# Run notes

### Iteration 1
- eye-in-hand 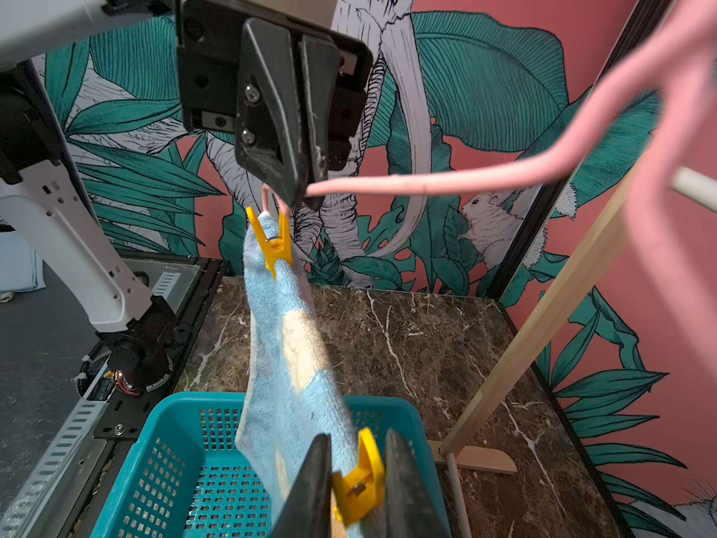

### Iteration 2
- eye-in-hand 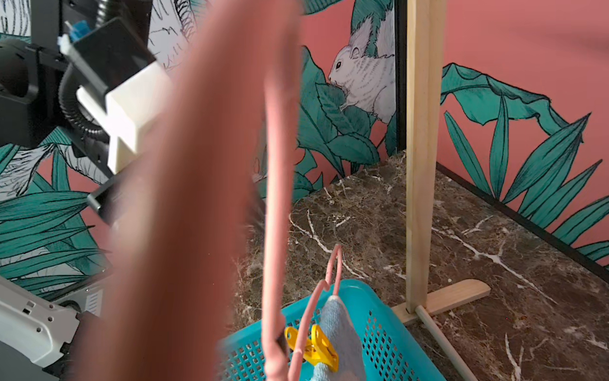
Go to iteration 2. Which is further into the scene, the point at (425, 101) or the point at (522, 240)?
The point at (522, 240) is the farther one.
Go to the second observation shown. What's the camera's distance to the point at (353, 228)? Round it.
It's 0.68 m away.
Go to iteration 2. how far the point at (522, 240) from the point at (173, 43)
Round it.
I get 0.67 m.
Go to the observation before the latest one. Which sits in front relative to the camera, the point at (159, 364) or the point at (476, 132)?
the point at (159, 364)
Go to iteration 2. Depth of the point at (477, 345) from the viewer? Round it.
0.45 m from the camera.
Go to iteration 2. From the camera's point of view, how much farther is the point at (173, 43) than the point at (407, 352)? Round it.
0.23 m farther.
